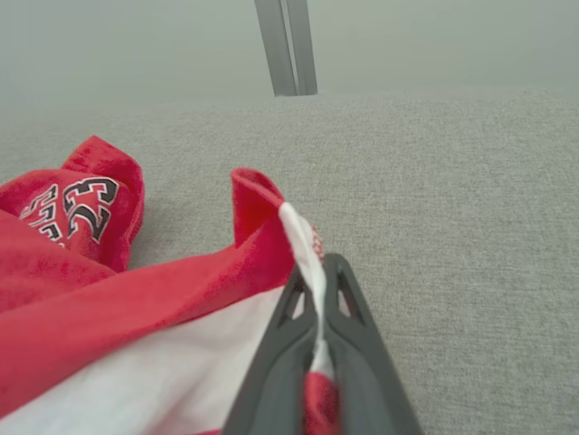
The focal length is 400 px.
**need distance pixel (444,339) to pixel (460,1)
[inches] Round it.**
22 inches

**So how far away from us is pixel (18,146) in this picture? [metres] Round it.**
0.37 metres

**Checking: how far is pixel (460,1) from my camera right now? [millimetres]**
543 millimetres

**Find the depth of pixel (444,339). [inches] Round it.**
6 inches

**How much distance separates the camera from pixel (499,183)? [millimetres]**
219 millimetres

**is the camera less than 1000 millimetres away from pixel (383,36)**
Yes

